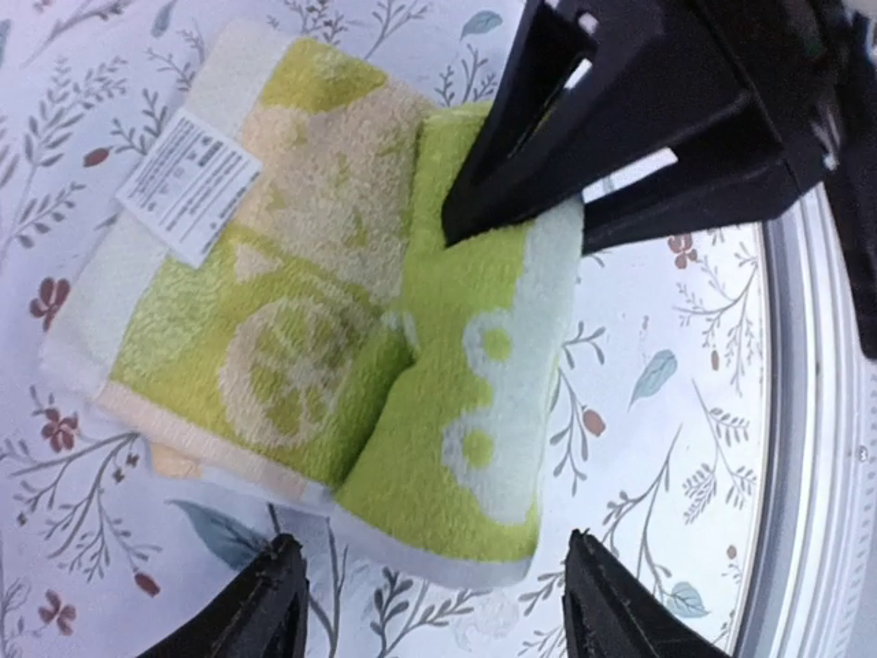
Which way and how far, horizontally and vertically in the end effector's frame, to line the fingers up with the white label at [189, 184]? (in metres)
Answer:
0.064 metres to the left, 0.074 metres up
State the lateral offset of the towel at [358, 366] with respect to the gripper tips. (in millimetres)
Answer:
19 millimetres to the left
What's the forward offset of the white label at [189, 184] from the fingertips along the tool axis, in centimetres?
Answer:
Roughly 4.9 centimetres
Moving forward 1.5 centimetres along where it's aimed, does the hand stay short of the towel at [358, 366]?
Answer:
Yes
